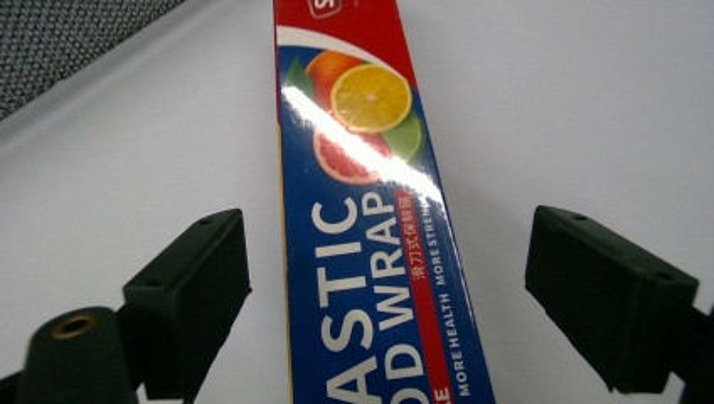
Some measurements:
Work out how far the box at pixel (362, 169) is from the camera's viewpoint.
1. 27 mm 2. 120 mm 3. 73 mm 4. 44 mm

2.

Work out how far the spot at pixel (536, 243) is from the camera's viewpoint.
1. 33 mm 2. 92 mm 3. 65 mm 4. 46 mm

2.

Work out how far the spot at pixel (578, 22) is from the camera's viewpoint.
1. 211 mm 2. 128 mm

1.

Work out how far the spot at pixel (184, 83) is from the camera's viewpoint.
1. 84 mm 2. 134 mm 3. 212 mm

3.

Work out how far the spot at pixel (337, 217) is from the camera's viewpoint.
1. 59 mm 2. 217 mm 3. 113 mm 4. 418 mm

3.

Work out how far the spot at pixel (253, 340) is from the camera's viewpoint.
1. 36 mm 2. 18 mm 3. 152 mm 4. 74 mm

3.

